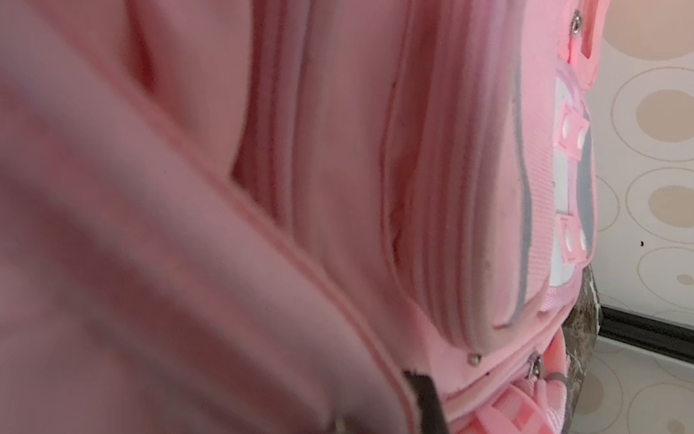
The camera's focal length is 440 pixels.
Compared to point column 635, row 88, how much farther from the lens is point column 625, row 227?
Answer: 12.1 cm
Could you check which is nearer to the camera, point column 627, row 398 or point column 683, row 29?
Answer: point column 683, row 29
Does point column 680, row 421 fall at a range of less than 40 cm from the camera?
Answer: nope
